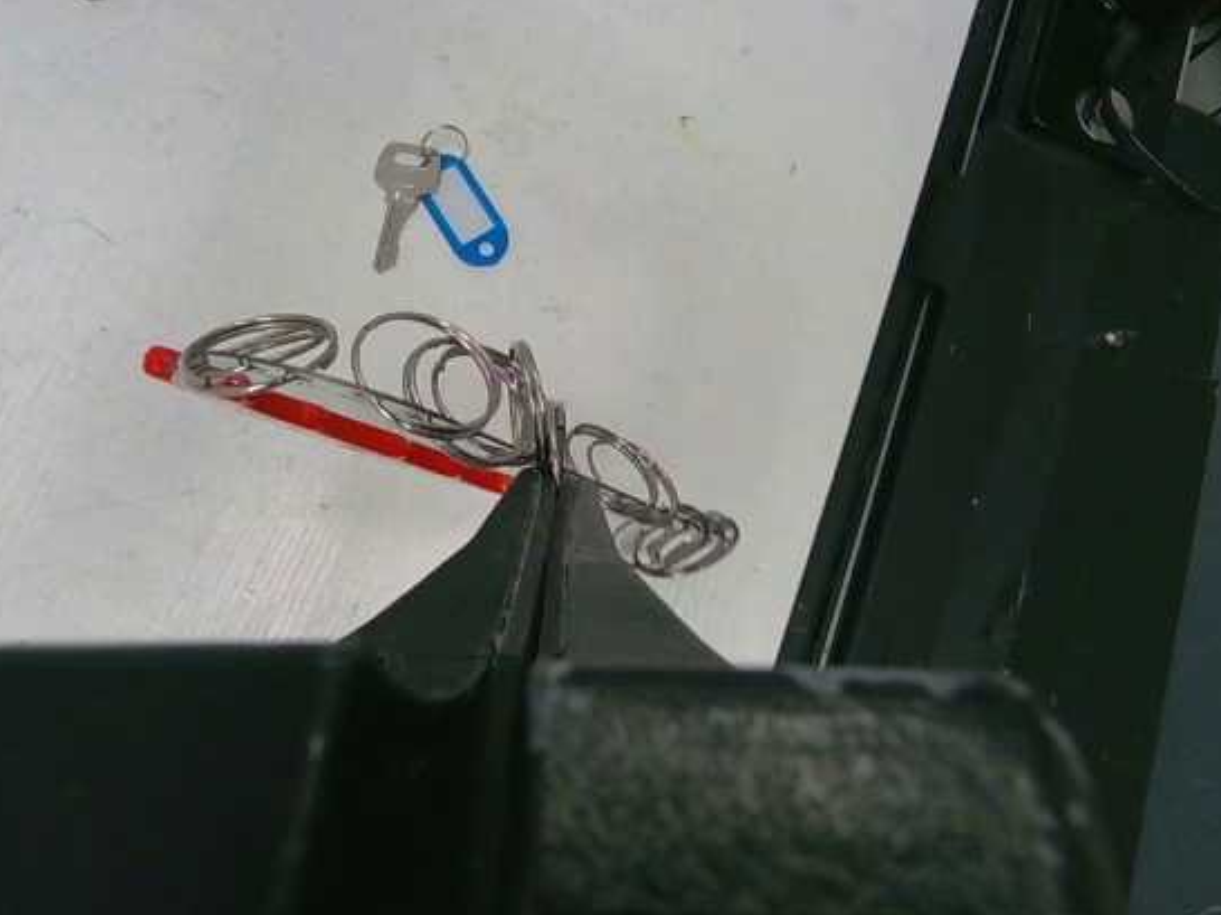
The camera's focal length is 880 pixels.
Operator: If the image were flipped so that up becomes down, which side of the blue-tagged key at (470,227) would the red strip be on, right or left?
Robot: left
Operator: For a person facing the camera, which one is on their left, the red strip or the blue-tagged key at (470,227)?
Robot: the blue-tagged key
